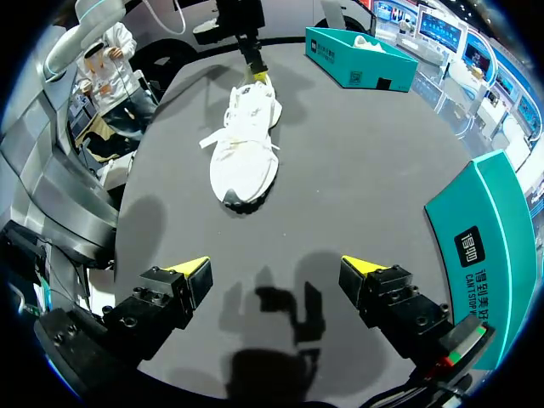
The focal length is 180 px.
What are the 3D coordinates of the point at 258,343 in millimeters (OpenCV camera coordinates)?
(-20, 196, 180)

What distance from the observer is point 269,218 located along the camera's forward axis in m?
0.27

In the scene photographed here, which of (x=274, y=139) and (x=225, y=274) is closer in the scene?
(x=225, y=274)

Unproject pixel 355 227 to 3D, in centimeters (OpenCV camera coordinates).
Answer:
(12.3, 4.7, 24.8)

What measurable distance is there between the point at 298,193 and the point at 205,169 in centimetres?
18.2

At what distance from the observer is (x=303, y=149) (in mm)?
328

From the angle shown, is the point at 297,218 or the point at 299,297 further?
the point at 297,218

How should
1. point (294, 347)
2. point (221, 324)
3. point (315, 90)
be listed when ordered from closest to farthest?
1. point (294, 347)
2. point (221, 324)
3. point (315, 90)

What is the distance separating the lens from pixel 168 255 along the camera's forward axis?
0.25m

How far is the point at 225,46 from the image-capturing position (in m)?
1.73

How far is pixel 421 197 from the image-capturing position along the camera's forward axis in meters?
0.26

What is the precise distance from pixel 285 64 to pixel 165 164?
0.56m

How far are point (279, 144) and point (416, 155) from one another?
312mm

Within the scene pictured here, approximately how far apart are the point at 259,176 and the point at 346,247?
0.16 metres

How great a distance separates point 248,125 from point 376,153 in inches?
9.86

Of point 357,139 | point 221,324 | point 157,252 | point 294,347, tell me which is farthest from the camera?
point 357,139

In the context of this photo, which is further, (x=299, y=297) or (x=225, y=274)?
(x=225, y=274)

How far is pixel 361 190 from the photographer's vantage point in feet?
0.91

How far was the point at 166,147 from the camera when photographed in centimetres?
37.5

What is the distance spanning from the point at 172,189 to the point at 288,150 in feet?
0.78

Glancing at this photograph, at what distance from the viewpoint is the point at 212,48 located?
1707 millimetres

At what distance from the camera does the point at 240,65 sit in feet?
1.92

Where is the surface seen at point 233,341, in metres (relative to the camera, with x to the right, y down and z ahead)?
(-0.055, 0.198, 0.182)
